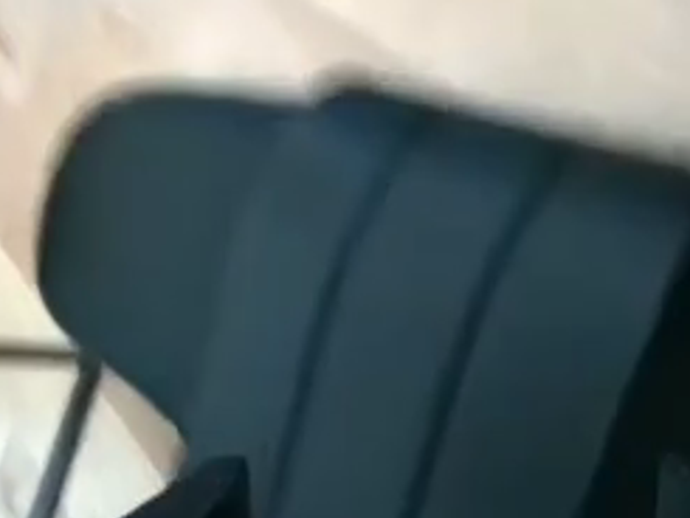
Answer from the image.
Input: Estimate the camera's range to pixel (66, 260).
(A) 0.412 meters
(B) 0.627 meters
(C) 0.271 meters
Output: (C) 0.271 meters
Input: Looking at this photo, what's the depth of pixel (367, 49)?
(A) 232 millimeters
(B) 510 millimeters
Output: (A) 232 millimeters
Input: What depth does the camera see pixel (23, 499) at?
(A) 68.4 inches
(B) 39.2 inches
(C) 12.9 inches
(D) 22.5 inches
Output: (C) 12.9 inches
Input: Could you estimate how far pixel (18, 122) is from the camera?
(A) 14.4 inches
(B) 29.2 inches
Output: (A) 14.4 inches
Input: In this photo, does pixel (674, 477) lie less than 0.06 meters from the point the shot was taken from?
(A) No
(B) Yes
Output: (A) No
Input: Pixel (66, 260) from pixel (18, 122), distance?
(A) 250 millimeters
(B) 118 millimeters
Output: (B) 118 millimeters
